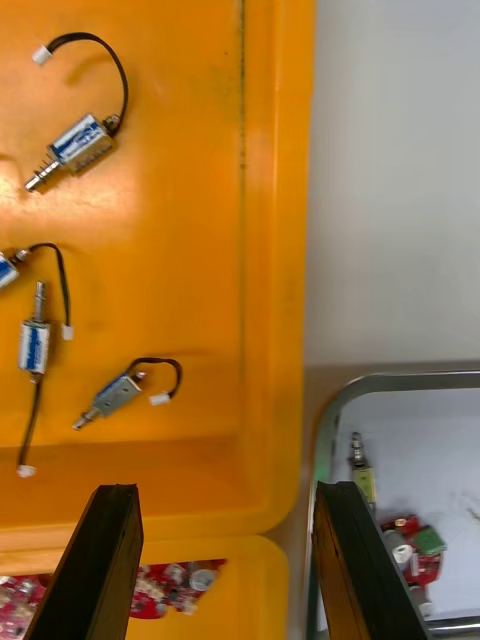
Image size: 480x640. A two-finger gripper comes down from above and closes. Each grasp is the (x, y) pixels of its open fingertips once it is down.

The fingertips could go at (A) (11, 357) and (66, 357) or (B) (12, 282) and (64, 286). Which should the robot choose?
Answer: A

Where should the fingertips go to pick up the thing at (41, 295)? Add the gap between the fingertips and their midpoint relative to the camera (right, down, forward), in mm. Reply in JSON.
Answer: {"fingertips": [[13, 344], [63, 347]], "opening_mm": 30, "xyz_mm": [-116, 22, 237]}

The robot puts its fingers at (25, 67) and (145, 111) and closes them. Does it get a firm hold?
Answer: Yes

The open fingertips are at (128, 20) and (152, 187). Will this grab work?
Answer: No

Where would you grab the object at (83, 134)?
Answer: [[57, 205], [125, 49]]

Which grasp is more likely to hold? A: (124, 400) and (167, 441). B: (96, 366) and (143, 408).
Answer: B

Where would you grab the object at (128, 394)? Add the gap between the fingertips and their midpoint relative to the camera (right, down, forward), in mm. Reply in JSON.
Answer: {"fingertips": [[96, 369], [139, 408]], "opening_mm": 37, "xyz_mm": [-71, 50, 248]}

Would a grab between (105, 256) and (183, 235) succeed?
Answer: No

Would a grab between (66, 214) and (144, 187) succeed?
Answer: No

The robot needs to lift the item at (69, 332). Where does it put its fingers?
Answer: [[46, 291], [89, 279]]

